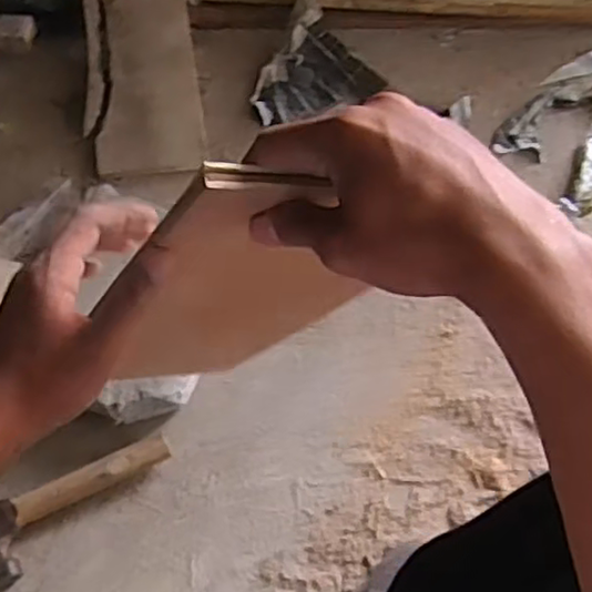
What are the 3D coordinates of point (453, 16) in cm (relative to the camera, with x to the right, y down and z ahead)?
(23.7, -42.1, 113.0)

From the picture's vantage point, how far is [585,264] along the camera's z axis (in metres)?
0.282

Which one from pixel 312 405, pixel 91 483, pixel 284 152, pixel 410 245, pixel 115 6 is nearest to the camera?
pixel 410 245

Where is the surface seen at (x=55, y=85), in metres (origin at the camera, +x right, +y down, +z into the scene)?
(-0.345, -0.302, 1.055)

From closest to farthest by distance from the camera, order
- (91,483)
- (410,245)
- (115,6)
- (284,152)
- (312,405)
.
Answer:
(410,245)
(284,152)
(91,483)
(312,405)
(115,6)

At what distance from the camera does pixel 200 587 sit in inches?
30.23

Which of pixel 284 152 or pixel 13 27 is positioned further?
pixel 13 27

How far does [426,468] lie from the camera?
2.770ft

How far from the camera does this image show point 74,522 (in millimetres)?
783

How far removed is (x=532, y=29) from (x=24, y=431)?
1014 millimetres

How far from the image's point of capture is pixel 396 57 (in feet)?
3.650

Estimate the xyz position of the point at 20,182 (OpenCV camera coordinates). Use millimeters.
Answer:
(-368, -152, 982)

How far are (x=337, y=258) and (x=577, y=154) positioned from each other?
844mm

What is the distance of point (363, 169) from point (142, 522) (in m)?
0.602

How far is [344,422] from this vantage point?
2.799 ft

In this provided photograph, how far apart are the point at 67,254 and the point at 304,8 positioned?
819 mm

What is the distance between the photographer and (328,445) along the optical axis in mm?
842

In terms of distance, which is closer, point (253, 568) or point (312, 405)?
point (253, 568)

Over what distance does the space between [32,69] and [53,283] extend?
79.8cm

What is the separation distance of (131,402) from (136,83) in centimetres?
47.3

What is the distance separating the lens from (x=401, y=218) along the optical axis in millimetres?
292

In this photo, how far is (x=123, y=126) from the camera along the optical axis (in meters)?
1.009

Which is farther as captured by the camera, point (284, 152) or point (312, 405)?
point (312, 405)
